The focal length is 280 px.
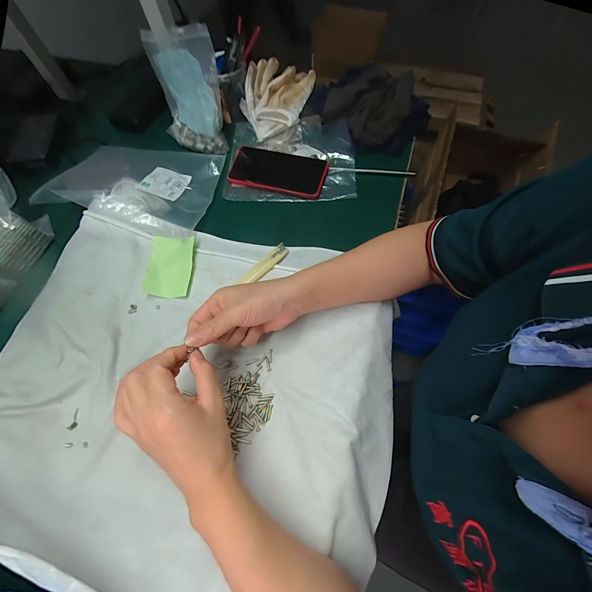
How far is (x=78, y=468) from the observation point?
0.299 metres

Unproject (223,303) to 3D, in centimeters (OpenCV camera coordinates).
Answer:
(-7.7, 0.8, 29.1)

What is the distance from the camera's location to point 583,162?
0.192 meters

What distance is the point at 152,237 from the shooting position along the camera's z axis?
0.417m

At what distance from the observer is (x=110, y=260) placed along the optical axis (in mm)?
397

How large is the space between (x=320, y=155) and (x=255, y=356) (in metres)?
0.365

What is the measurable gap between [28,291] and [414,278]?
1.857 ft

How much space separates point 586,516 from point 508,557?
0.214 feet

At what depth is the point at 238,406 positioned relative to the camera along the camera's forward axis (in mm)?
319

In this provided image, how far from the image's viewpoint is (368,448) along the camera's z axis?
12.38 inches

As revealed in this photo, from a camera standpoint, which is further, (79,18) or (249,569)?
(79,18)

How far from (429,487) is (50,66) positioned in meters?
0.945

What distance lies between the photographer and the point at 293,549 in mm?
230

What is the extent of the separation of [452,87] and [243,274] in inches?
73.31

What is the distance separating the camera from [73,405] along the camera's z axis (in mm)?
331

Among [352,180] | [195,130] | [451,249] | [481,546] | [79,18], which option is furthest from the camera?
[79,18]

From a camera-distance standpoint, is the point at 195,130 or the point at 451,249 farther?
the point at 195,130

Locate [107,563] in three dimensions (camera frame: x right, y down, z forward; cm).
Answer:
(-17.5, 24.9, 25.7)

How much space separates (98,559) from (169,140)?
0.624 metres

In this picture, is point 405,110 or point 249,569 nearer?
point 249,569

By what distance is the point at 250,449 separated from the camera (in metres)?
0.301

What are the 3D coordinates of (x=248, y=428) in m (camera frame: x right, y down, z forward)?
(-0.053, 0.148, 0.310)

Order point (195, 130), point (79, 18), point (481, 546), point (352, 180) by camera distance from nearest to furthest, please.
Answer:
point (481, 546) < point (352, 180) < point (195, 130) < point (79, 18)
